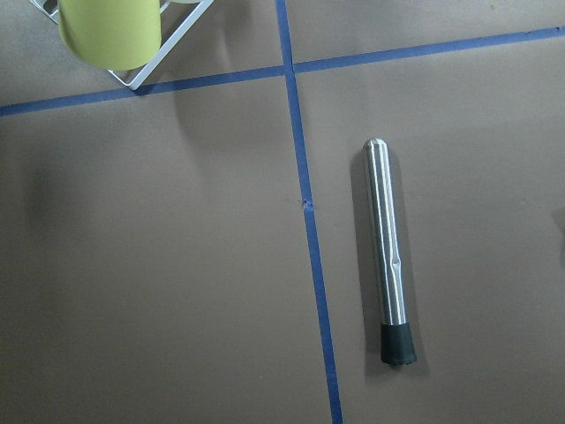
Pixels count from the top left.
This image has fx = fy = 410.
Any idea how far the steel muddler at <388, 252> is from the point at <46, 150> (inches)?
I get 13.6 inches.
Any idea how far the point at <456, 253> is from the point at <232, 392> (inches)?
I get 9.9 inches.
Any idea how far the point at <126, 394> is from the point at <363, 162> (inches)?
I get 12.6 inches.
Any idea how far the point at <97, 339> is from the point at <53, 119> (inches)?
I get 8.6 inches.
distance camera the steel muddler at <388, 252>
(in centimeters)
Its depth is about 37.8 centimeters.
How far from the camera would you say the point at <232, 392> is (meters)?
I'd say 0.394 meters.
